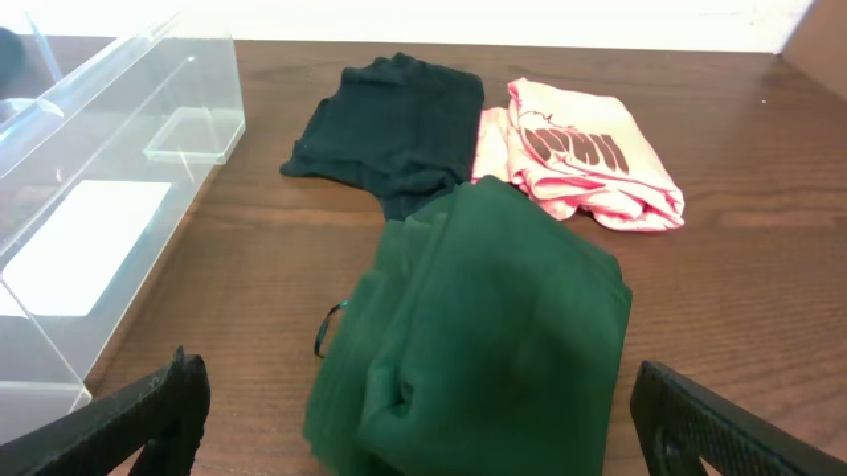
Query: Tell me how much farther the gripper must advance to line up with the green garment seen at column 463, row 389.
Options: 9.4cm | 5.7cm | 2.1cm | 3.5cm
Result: 5.7cm
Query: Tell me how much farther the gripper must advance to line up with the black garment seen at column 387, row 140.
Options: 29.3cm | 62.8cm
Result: 29.3cm
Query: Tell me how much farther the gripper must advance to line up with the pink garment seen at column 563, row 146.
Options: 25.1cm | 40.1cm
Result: 25.1cm
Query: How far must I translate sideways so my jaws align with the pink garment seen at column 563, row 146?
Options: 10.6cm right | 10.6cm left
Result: 10.6cm right
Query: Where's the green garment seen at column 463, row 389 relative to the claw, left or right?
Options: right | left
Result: right
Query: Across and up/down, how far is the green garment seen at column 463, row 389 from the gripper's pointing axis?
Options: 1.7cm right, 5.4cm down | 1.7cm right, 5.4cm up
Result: 1.7cm right, 5.4cm down
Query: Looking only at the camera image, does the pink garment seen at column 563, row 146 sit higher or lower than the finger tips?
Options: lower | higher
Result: higher
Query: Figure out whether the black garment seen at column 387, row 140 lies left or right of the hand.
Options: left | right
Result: left
